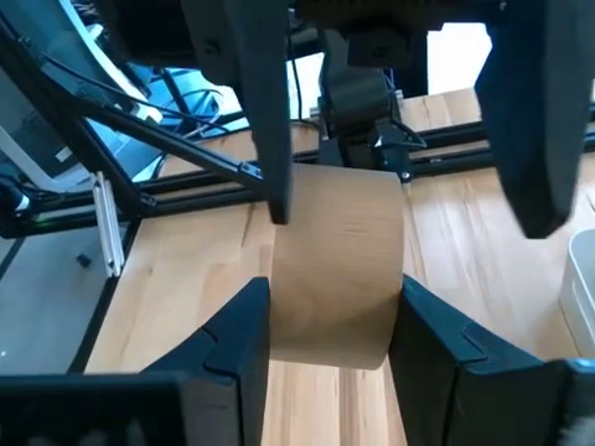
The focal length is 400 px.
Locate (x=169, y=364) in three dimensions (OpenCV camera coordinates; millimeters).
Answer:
(-20, 22, 61)

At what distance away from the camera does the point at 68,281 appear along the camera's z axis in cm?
176.4

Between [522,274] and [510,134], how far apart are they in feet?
1.248

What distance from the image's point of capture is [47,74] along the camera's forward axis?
0.451 metres

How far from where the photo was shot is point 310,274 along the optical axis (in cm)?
9.4

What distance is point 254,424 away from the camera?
7.8 cm

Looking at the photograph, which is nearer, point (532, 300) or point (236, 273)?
point (532, 300)

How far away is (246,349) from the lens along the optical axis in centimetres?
6.7

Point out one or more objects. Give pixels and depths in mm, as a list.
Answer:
- tan block [334,265]: 94 mm

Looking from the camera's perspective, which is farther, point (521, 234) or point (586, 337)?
point (521, 234)

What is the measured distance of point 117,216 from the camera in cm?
62.5

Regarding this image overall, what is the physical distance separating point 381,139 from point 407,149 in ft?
0.148

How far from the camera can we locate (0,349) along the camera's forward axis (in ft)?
5.294

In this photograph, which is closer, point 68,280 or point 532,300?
point 532,300

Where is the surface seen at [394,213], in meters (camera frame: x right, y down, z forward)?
(0.024, -0.002, 0.099)

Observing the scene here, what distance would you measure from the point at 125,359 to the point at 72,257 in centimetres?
163.7

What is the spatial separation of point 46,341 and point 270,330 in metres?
1.847

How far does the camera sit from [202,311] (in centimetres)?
49.7
